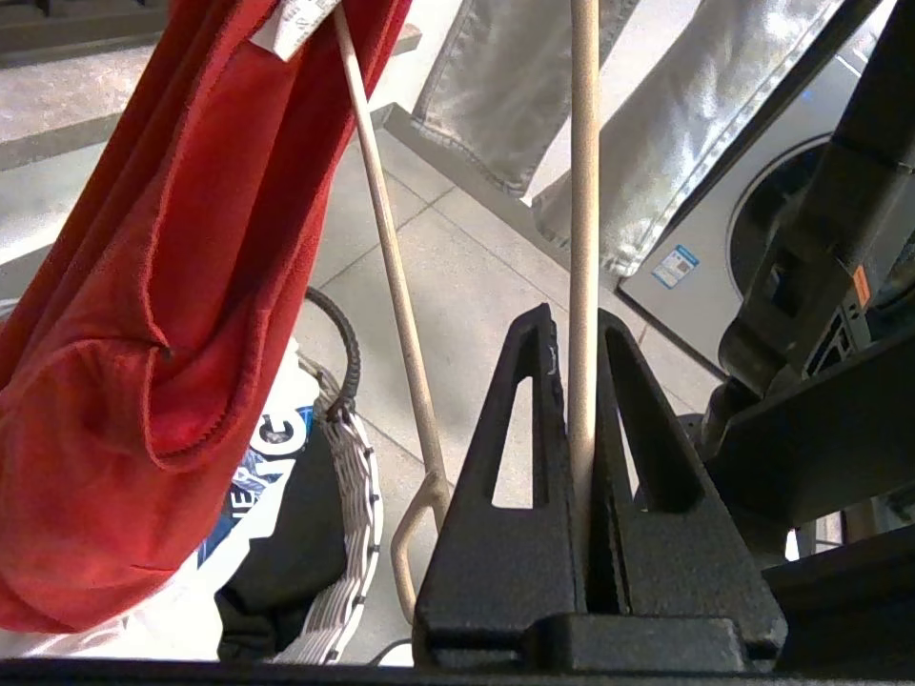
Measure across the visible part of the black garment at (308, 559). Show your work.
True size ~ 6.7 cm
Edges: (269, 537), (339, 577)
Size in the image = sqrt((339 - 269)**2 + (577 - 537)**2) = 81 px
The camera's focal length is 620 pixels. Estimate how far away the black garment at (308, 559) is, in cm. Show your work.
Distance = focal length * true size / size in the image = 620 * 6.7 / 81 = 51.3 cm
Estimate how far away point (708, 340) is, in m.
1.579
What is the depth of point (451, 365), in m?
1.144
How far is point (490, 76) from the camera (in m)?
0.777
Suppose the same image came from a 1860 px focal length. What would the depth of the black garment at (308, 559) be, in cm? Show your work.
Distance = focal length * true size / size in the image = 1860 * 6.7 / 81 = 153.9 cm
